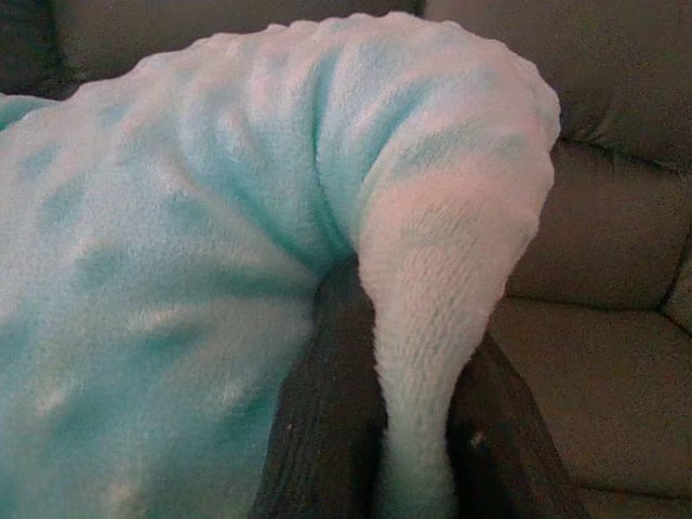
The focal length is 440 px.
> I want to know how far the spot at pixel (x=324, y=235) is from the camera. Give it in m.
Roughly 0.099 metres.
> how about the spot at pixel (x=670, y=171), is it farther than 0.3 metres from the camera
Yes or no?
Yes.
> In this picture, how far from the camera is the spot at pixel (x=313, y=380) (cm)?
Roughly 6.1 centimetres.
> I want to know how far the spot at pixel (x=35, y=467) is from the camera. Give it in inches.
Roughly 2.9 inches.
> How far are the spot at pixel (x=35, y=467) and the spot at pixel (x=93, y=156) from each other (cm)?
Roughly 6.4 centimetres.
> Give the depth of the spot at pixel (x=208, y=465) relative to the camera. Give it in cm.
Roughly 7.4 centimetres.
